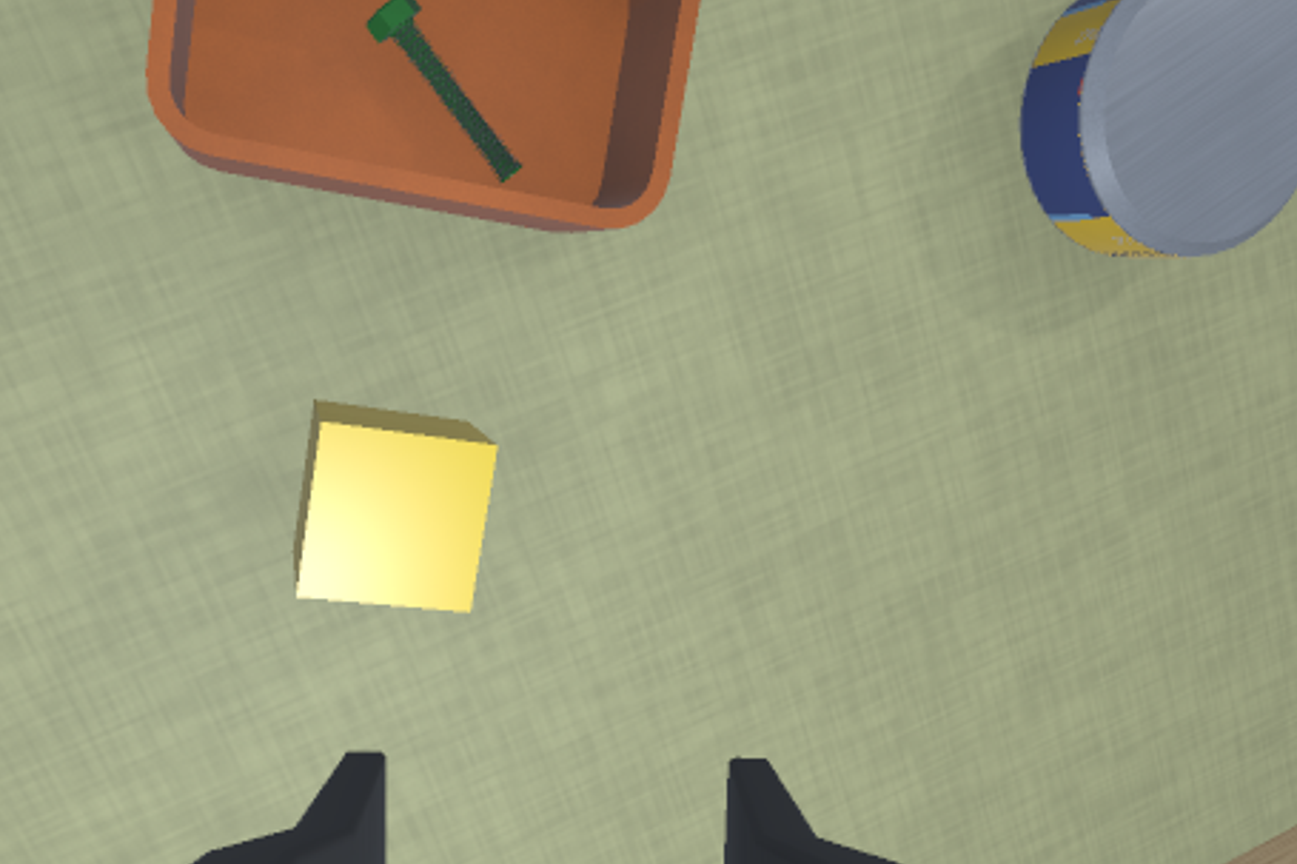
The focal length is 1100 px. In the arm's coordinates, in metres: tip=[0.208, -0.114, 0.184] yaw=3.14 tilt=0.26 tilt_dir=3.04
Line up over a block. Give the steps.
Block: pixel (391, 508)
Where the gripper would land: (425, 569)
Offset right in the picture: about -0.008 m
Offset up in the picture: about 0.015 m
Picture right, in the arm's axes = (cos(yaw), sin(yaw)) = (cos(3.14), sin(3.14)) = (-1.000, 0.002)
Picture up, in the arm's axes = (-sin(yaw), cos(yaw)) = (-0.002, -1.000)
Move = offset right * picture right + offset up * picture up = -0.008 * (-1.000, 0.002) + 0.015 * (-0.002, -1.000) = (0.008, -0.015) m
Goal = tip + move = (0.208, -0.114) + (0.008, -0.015) = (0.216, -0.129) m
Distance to move = sqrt(0.008^2 + (-0.015)^2) = 0.017 m
Lined up before moving (within 0.02 m)? 0.017 < 0.02, so yes
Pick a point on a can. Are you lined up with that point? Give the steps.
Can: pixel (1173, 109)
Where the gripper would land: (425, 569)
Offset right in the picture: about 0.214 m
Offset up in the picture: about 0.120 m
Picture right, in the arm's axes = (cos(yaw), sin(yaw)) = (cos(3.14), sin(3.14)) = (-1.000, 0.002)
Picture up, in the arm's axes = (-sin(yaw), cos(yaw)) = (-0.002, -1.000)
Move = offset right * picture right + offset up * picture up = 0.214 * (-1.000, 0.002) + 0.120 * (-0.002, -1.000) = (-0.214, -0.120) m
Goal = tip + move = (0.208, -0.114) + (-0.214, -0.120) = (-0.006, -0.234) m
Distance to move = sqrt((-0.214)^2 + (-0.120)^2) = 0.245 m
Lined up (within 0.02 m)? 0.245 >= 0.02, so no
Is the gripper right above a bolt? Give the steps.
Bolt: pixel (440, 78)
Where the gripper would land: (425, 569)
Offset right in the picture: about 0.009 m
Offset up in the picture: about 0.121 m
Picture right, in the arm's axes = (cos(yaw), sin(yaw)) = (cos(3.14), sin(3.14)) = (-1.000, 0.002)
Picture up, in the arm's axes = (-sin(yaw), cos(yaw)) = (-0.002, -1.000)
Move = offset right * picture right + offset up * picture up = 0.009 * (-1.000, 0.002) + 0.121 * (-0.002, -1.000) = (-0.009, -0.121) m
Goal = tip + move = (0.208, -0.114) + (-0.009, -0.121) = (0.199, -0.235) m
Distance to move = sqrt((-0.009)^2 + (-0.121)^2) = 0.121 m
Lined up (within 0.02 m)? 0.121 >= 0.02, so no
